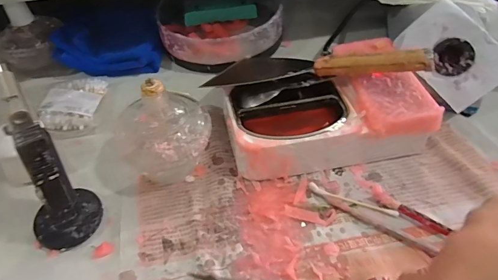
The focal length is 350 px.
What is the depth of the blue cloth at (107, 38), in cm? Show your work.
Edge pixels: (52, 48), (159, 37)
True span ≈ 14.6 cm
Apparent span = √((159 − 52)² + (48 − 37)²) = 108 px
Distance from the camera = focal length × true span ÷ apparent span = 350 × 14.6 ÷ 108 = 47.3 cm
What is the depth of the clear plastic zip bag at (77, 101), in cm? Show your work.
Edge pixels: (40, 120), (107, 82)
True span ≈ 9.4 cm
Apparent span = √((107 − 40)² + (120 − 82)²) = 77 px
Distance from the camera = focal length × true span ÷ apparent span = 350 × 9.4 ÷ 77 = 42.7 cm
